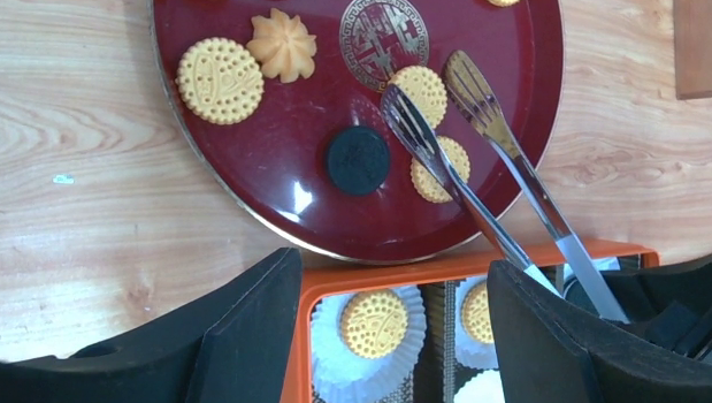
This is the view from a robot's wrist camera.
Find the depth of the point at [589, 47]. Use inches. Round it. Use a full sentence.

From where the picture was taken, the point at [589, 47] is about 17 inches away.

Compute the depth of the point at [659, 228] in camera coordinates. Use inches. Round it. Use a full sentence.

The point at [659, 228] sits 19 inches from the camera.

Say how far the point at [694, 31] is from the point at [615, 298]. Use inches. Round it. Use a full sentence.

Measured in 3D, the distance from the point at [694, 31] to the point at [615, 298] is 13 inches.

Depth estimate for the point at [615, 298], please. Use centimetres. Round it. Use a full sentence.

Seen from the camera, the point at [615, 298] lies at a depth of 30 centimetres.

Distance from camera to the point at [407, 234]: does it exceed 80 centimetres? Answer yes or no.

no

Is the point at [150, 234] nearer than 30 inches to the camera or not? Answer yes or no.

yes

